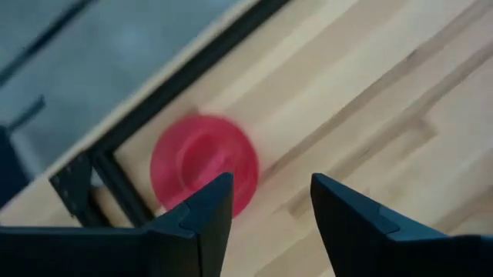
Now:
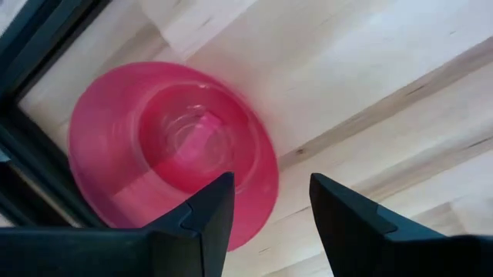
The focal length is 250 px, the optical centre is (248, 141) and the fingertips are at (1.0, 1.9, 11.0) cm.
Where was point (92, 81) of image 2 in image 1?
[161, 135]
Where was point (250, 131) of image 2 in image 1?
[246, 157]
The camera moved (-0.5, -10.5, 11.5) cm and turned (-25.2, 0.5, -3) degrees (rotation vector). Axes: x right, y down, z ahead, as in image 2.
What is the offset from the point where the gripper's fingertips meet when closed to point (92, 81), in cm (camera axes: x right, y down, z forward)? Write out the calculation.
Match in image 1: (161, 135)
Lens distortion: small
With the camera's turn undone = (161, 135) rotated by (25.2, -0.5, 3) degrees = (151, 10)
Parallax in y = 10 - 81 = -71 px
Pixels from centre = 10 - 141 = -131 px
Depth = (focal length * move down - pixels from centre * move ahead) / parallax = (250 * (-10.5) - (-131) * 11.5) / (-71) = (-2625 - (-1506.5)) / (-71) = -1118.5 / (-71) = 15.8 cm
Right of the camera = (x - centre x) * depth / focal length = (92 - 248) * 15.8 / 250 = -9.9 cm
Down from the camera = (y - centre y) * depth / focal length = (81 - 141) * 15.8 / 250 = -3.8 cm
From the fingertips = (right, down, depth) - fingertips = (-9.9, -3.8, 15.8) - (1.0, 1.9, 11.0) = (-10.9, -5.7, 4.8) cm
Between the fingers? no
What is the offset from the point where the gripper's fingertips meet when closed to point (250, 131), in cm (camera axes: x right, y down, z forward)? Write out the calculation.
Match in image 1: (246, 157)
Lens distortion: small
With the camera's turn undone = (246, 157) rotated by (25.2, -0.5, 3) degrees = (246, 42)
Parallax in y = 42 - 131 = -89 px
Pixels from centre = 42 - 141 = -99 px
Depth = (focal length * move down - pixels from centre * move ahead) / parallax = (250 * (-10.5) - (-99) * 11.5) / (-89) = (-2625 - (-1138.5)) / (-89) = -1486.5 / (-89) = 16.7 cm
Right of the camera = (x - centre x) * depth / focal length = (250 - 248) * 16.7 / 250 = 0.1 cm
Down from the camera = (y - centre y) * depth / focal length = (131 - 141) * 16.7 / 250 = -0.7 cm
From the fingertips = (right, down, depth) - fingertips = (0.1, -0.7, 16.7) - (1.0, 1.9, 11.0) = (-0.9, -2.6, 5.7) cm
Between the fingers? no
